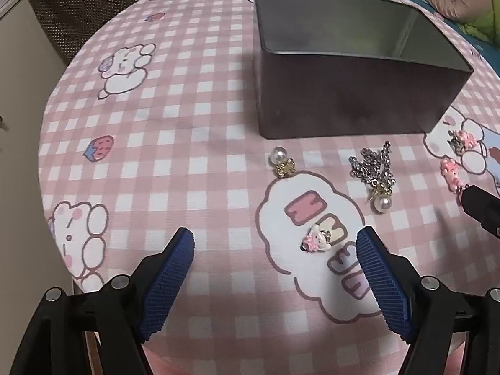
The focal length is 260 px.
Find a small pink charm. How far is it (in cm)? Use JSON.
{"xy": [316, 241], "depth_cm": 13.7}
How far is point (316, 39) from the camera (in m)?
0.21
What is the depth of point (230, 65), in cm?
21.2
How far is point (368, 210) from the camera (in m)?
0.15
